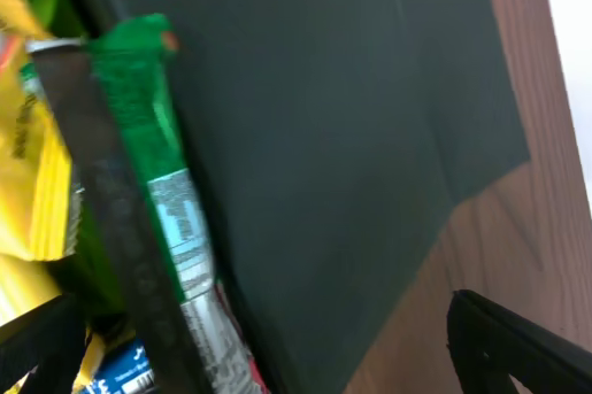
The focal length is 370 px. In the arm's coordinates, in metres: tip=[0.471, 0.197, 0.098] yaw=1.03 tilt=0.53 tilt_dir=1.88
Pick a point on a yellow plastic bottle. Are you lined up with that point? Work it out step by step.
Yellow plastic bottle: pixel (5, 285)
Where the gripper would land: (187, 245)
Gap right in the image ≈ -0.065 m
Gap up in the image ≈ 0.004 m
Image right, in the arm's axes = (cos(yaw), sin(yaw)) = (cos(1.03), sin(1.03)) = (0.515, 0.857)
Image up, in the arm's axes = (-sin(yaw), cos(yaw)) = (-0.857, 0.515)
Move = gap right × image right + gap up × image up = -0.065 × (0.515, 0.857) + 0.004 × (-0.857, 0.515) = (-0.037, -0.054) m
Target = tip + move = (0.471, 0.197) + (-0.037, -0.054) = (0.434, 0.143) m
Distance to move = √((-0.037)² + (-0.054)²) = 0.065 m
Lined up (within 0.02 m)? 0.065 ≥ 0.02, so no
